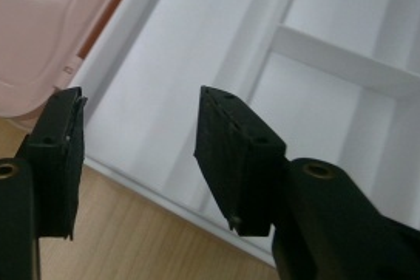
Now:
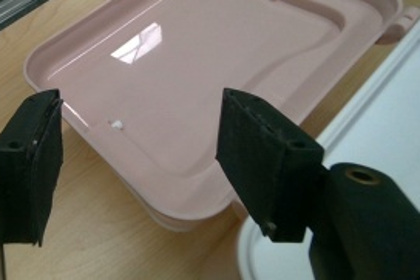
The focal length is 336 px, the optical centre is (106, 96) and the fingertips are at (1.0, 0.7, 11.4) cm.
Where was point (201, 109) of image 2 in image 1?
[43, 21]
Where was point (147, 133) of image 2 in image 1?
out of view
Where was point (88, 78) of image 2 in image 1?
out of view
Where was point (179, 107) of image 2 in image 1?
[25, 26]
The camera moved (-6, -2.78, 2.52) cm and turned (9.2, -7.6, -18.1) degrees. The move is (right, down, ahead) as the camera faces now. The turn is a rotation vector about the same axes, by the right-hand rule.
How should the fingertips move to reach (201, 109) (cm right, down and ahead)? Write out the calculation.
Same point in image 1: (43, 21)
Lens distortion: small
With the camera's turn undone = (43, 21) rotated by (-9.2, 7.6, 18.1) degrees = (106, 68)
Shift in x = 106 - 201 = -95 px
Pixels from centre = 106 - 106 = 0 px
Depth = (focal length · move right - pixels from centre · move ahead) / shift = (336 · (-6) - 0 · 2.52) / (-95) = (-2016 - 0) / (-95) = -2016 / (-95) = 21.2 cm
Right of the camera = (x - centre x) · depth / focal length = (201 - 106) · 21.2 / 336 = 6.0 cm
Down from the camera = (y - centre y) · depth / focal length = (109 - 96) · 21.2 / 336 = 0.8 cm
Offset = (right, down, depth) - fingertips = (6.0, 0.8, 21.2) - (1.0, 0.7, 11.4) = (5.0, 0.1, 9.8) cm
Would the fingertips close on that exact spot? no
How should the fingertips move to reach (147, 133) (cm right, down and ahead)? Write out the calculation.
Same point in image 1: out of view, so can't triangulate
Estimated depth ≈ 20.6 cm
Right of the camera = (x - centre x) · depth / focal length = (147 - 106) · 20.6 / 336 = 2.5 cm
Down from the camera = (y - centre y) · depth / focal length = (133 - 96) · 20.6 / 336 = 2.3 cm
Offset = (right, down, depth) - fingertips = (2.5, 2.3, 20.6) - (1.0, 0.7, 11.4) = (1.5, 1.6, 9.2) cm
Would the fingertips close on that exact spot? no
